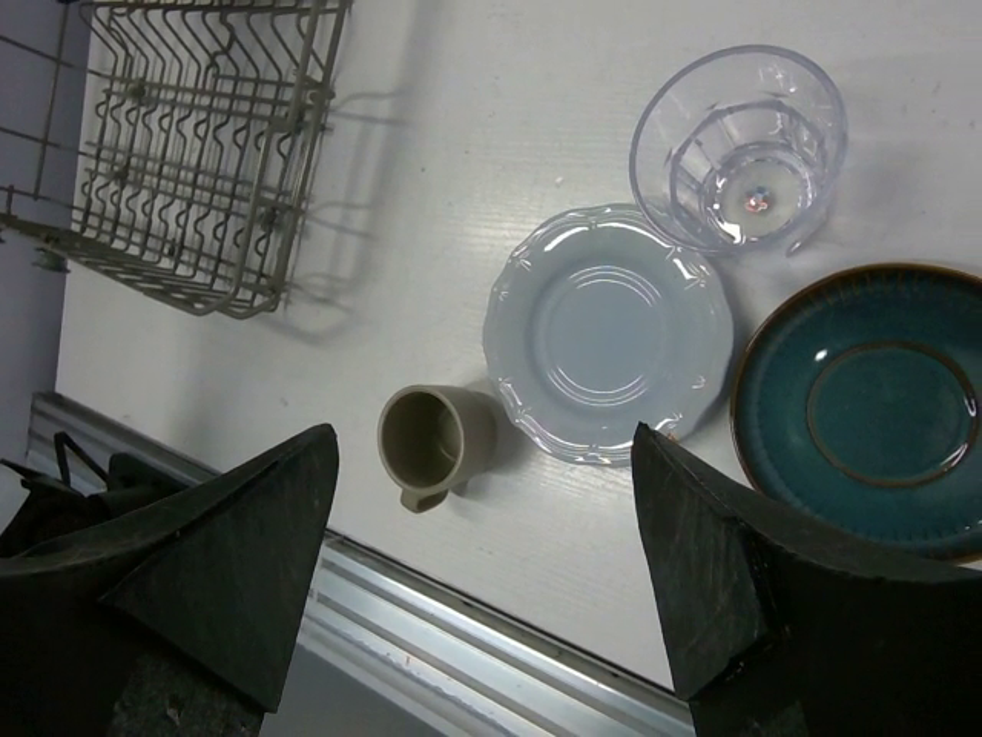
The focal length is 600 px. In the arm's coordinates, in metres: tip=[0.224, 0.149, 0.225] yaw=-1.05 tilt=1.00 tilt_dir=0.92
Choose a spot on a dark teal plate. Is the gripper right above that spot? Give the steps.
Dark teal plate: at (861, 376)
Where the gripper would land: (692, 404)
Offset right in the image ≈ 0.077 m
Offset up in the image ≈ 0.014 m
Image right, in the arm's axes = (cos(yaw), sin(yaw)) = (cos(-1.05), sin(-1.05)) = (0.498, -0.867)
Image up, in the arm's axes = (-sin(yaw), cos(yaw)) = (0.867, 0.498)
Move = offset right × image right + offset up × image up = 0.077 × (0.498, -0.867) + 0.014 × (0.867, 0.498) = (0.050, -0.060) m
New position = tip + move = (0.224, 0.149) + (0.050, -0.060) = (0.274, 0.089) m
Distance to move = √(0.050² + (-0.060)²) = 0.078 m
Lined up (within 0.02 m)? 0.078 ≥ 0.02, so no
